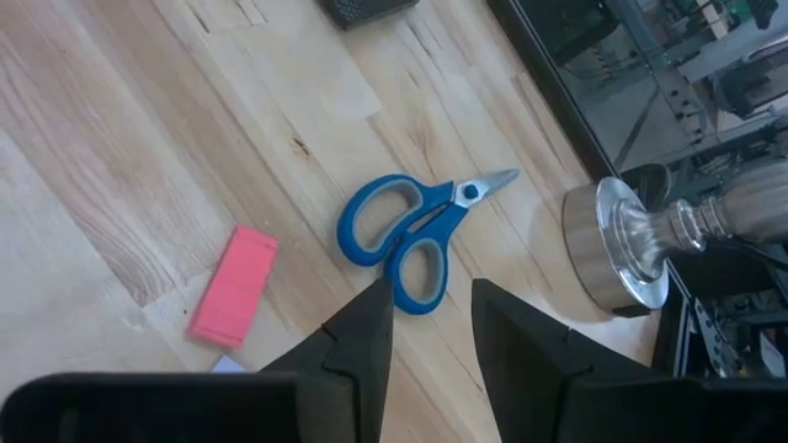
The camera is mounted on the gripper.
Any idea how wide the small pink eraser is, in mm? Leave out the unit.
19

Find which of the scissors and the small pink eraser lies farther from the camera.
scissors

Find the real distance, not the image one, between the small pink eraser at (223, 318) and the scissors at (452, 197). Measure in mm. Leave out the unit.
156

